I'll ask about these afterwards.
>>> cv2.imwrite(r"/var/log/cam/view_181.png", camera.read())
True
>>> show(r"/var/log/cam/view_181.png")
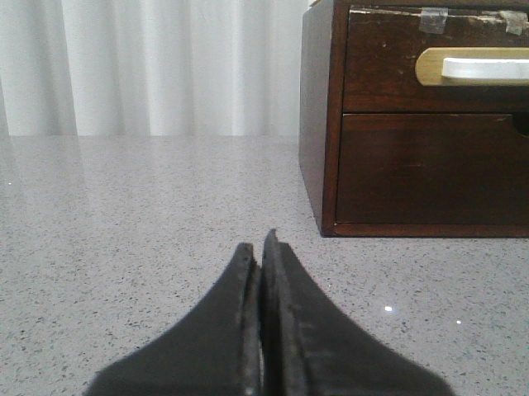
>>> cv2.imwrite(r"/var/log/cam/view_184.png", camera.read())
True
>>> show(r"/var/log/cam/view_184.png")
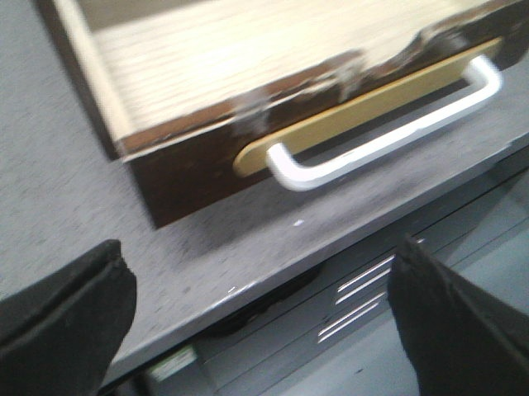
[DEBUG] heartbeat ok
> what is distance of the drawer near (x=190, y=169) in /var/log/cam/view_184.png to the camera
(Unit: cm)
21.2cm.
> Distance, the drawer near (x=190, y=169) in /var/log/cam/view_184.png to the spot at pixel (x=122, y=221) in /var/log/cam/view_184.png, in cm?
18.5cm.
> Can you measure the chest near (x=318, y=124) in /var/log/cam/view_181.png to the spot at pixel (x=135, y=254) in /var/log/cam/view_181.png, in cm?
20.5cm.
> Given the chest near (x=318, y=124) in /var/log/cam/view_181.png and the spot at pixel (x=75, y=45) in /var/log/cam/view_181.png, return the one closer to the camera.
The chest near (x=318, y=124) in /var/log/cam/view_181.png.
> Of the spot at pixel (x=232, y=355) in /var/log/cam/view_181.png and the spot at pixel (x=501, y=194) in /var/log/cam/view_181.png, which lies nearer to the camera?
The spot at pixel (x=232, y=355) in /var/log/cam/view_181.png.
